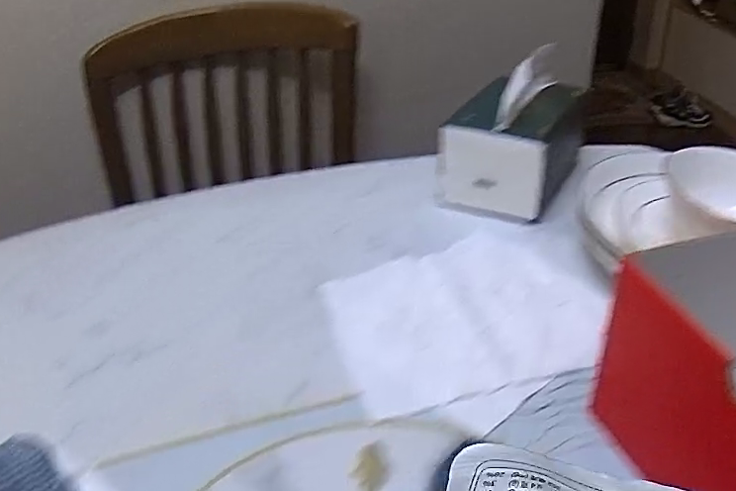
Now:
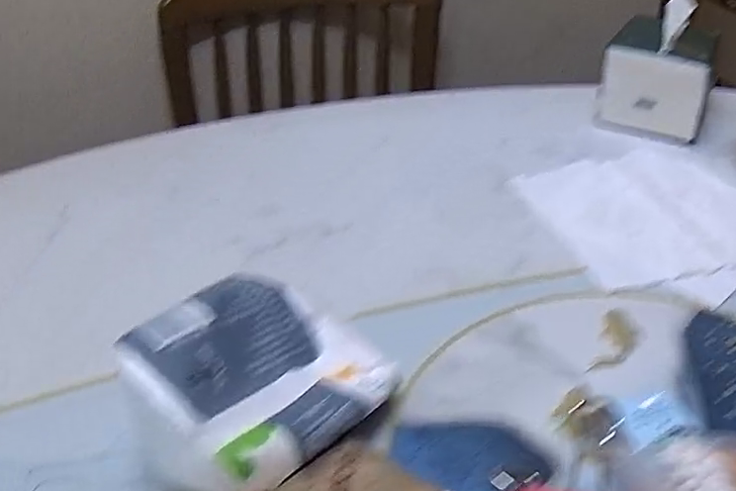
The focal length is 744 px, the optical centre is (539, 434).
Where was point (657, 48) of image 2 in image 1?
[491, 126]
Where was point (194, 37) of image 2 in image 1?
[120, 87]
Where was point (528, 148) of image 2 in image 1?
[357, 242]
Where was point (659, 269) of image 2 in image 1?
[435, 392]
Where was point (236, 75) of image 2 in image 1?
[164, 123]
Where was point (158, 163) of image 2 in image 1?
[22, 269]
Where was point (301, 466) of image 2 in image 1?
out of view
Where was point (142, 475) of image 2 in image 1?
out of view
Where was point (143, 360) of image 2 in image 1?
out of view
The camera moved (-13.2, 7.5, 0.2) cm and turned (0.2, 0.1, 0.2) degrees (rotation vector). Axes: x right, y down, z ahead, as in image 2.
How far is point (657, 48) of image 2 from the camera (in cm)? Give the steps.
Match in image 1: (491, 126)
Lens distortion: too large to triangulate
Estimated depth ≈ 54.3 cm
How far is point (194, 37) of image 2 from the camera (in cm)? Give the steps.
Match in image 1: (120, 87)
Lens distortion: too large to triangulate
Estimated depth ≈ 96.1 cm
